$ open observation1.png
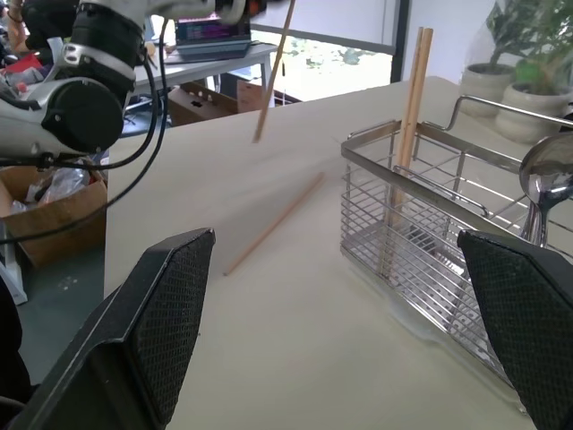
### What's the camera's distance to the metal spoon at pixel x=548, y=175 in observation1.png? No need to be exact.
Estimated at 209 mm.

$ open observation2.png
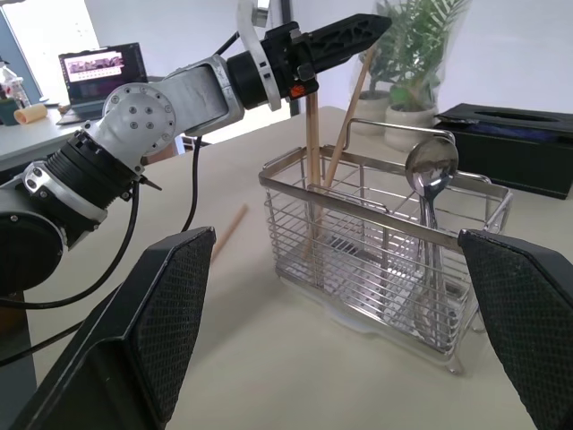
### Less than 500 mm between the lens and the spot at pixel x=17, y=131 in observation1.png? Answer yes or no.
Yes.

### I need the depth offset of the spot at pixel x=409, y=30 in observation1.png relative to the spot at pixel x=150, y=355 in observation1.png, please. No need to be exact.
953 mm farther.

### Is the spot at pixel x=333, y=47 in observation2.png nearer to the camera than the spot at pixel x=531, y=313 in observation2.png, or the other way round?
The spot at pixel x=531, y=313 in observation2.png sits closer.

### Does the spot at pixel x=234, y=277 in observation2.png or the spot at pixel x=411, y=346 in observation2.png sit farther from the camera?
I'd go with the spot at pixel x=234, y=277 in observation2.png.

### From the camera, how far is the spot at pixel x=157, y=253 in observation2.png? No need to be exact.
About 76 mm from the camera.

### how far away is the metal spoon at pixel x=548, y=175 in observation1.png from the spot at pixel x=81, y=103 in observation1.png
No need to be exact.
It comes to 339 mm.

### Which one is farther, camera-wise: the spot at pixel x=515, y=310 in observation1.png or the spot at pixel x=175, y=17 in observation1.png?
The spot at pixel x=175, y=17 in observation1.png is the farther one.

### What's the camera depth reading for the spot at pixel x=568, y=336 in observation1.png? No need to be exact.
It's about 62 mm away.

